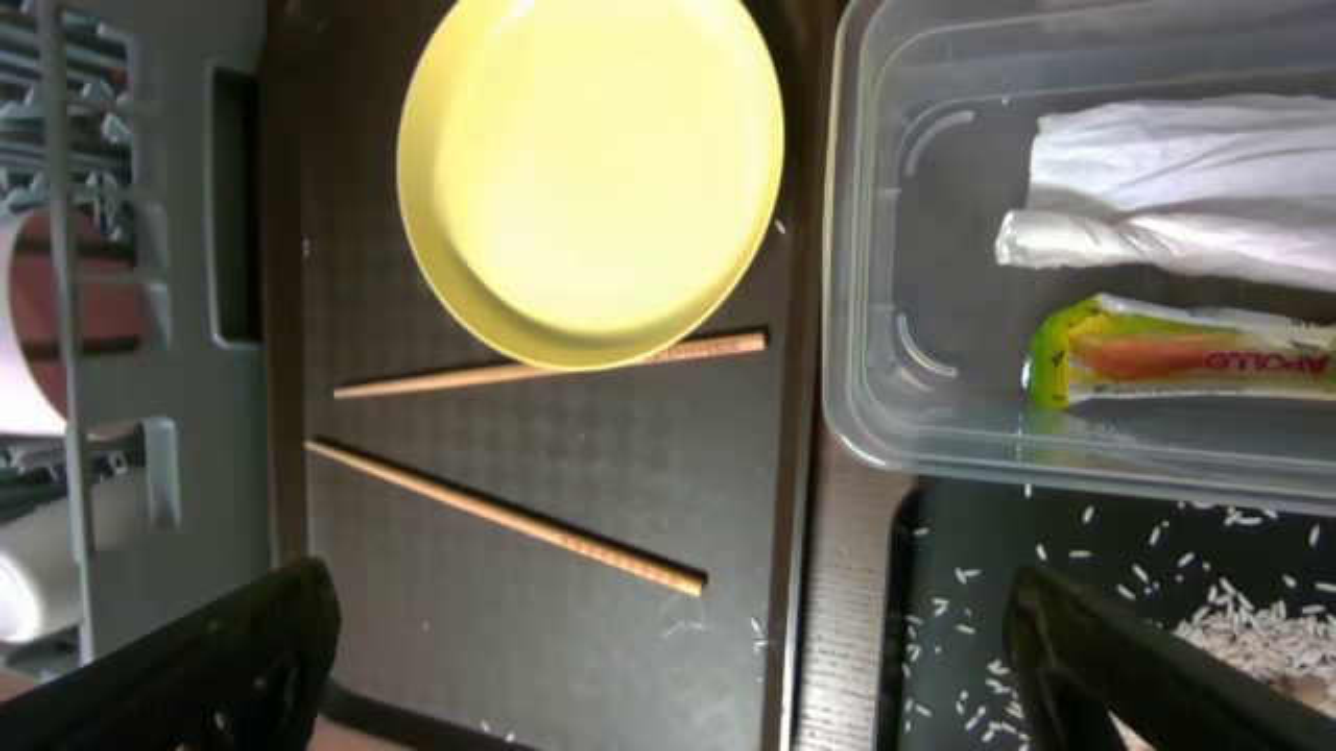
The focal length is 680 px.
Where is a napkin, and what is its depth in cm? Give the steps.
Location: (1190, 190)
Edges: (1164, 268), (1177, 101)
Size in pixels = √((1177 - 1164)² + (268 - 101)²) = 168 px
Real size ≈ 5.5 cm
Depth = focal length · real size / size in pixels = 680 · 5.5 / 168 = 22.3 cm
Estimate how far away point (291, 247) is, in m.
0.375
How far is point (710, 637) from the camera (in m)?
0.313
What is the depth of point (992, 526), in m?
0.267
